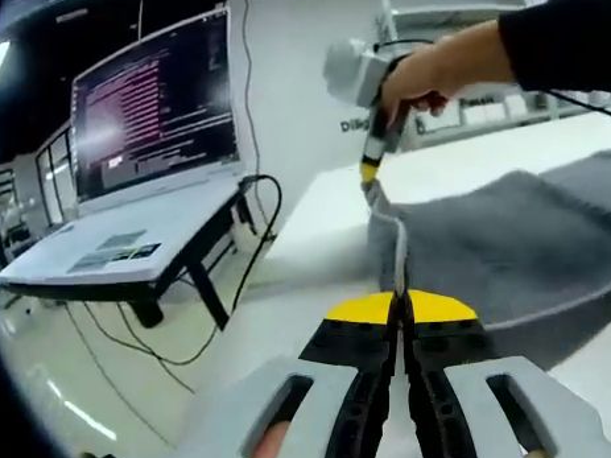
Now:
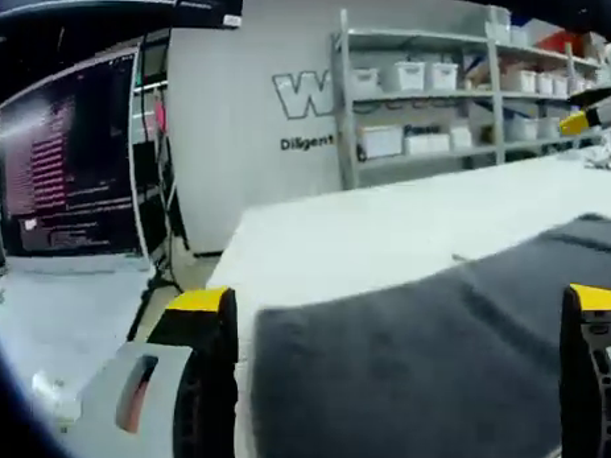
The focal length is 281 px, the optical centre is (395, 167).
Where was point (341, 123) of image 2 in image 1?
hidden
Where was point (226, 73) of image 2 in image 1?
[278, 66]
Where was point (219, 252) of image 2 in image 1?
hidden
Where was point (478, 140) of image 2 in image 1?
[532, 106]
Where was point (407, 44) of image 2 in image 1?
[450, 20]
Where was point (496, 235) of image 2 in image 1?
[556, 159]
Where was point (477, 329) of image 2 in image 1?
[549, 211]
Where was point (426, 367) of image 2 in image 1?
[509, 238]
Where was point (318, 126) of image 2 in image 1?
hidden
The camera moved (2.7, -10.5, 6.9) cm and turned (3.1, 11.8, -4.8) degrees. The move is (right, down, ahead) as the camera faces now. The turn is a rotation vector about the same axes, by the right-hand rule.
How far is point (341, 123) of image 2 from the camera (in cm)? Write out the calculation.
Match in image 1: hidden, so can't triangulate
Depth by eye: about 271.6 cm
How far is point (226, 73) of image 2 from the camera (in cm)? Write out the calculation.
Match in image 1: (278, 66)
Lens distortion: too large to triangulate
Depth by eye: about 223.9 cm
